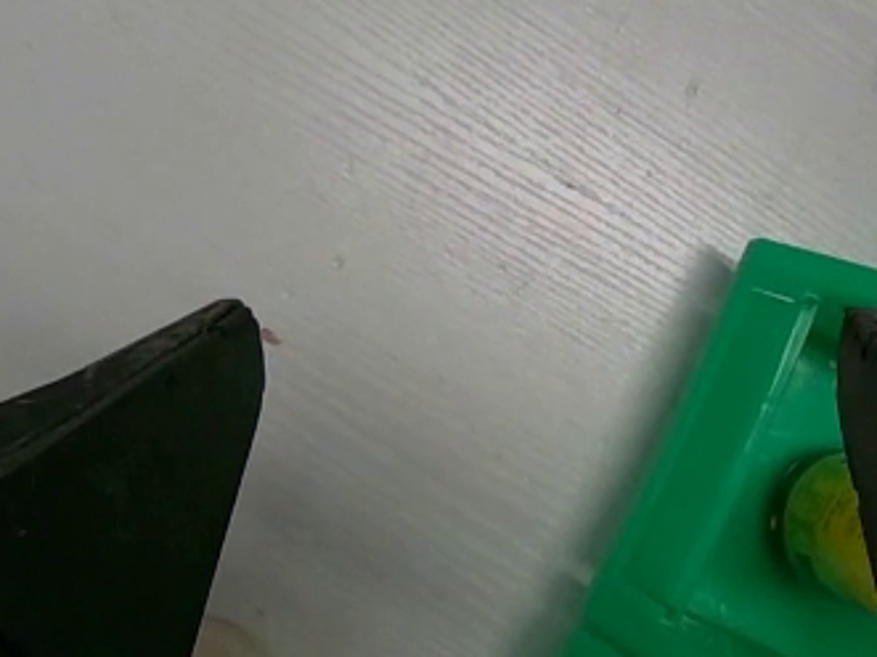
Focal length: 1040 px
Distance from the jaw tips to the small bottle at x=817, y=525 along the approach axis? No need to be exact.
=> 37 mm
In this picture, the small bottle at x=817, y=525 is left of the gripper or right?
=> right
